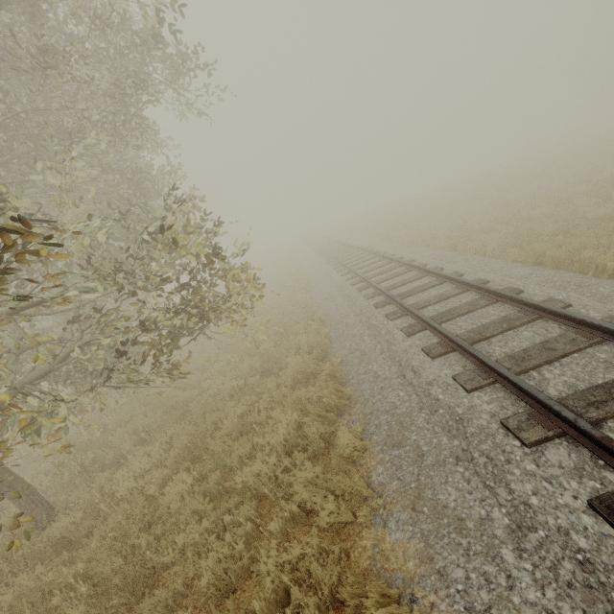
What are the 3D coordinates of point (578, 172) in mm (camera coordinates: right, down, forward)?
(13711, -6795, 15477)

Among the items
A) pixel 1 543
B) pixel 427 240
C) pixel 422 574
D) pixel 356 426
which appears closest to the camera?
pixel 422 574

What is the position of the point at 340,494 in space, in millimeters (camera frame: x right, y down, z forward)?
(423, 2395, 3920)

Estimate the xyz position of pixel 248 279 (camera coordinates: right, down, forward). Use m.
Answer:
(-1.27, -0.60, 6.70)

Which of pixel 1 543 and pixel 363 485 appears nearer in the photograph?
pixel 363 485

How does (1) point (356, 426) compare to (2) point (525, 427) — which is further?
(1) point (356, 426)

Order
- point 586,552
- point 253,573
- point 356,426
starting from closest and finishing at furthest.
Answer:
point 586,552, point 253,573, point 356,426

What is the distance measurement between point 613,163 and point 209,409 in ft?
73.3

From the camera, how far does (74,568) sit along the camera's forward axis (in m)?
4.42

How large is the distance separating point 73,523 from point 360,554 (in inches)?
213

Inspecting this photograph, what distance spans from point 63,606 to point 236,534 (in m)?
2.55

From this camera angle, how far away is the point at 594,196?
37.8ft

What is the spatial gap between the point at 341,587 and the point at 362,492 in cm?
97

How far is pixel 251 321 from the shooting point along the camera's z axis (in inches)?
520

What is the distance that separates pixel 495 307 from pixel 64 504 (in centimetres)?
941

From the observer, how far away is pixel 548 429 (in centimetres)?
323

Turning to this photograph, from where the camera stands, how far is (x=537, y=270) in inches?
287

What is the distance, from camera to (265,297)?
1688cm

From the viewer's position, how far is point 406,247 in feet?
49.0

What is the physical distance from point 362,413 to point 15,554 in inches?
232

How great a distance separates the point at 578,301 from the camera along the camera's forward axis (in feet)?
17.2
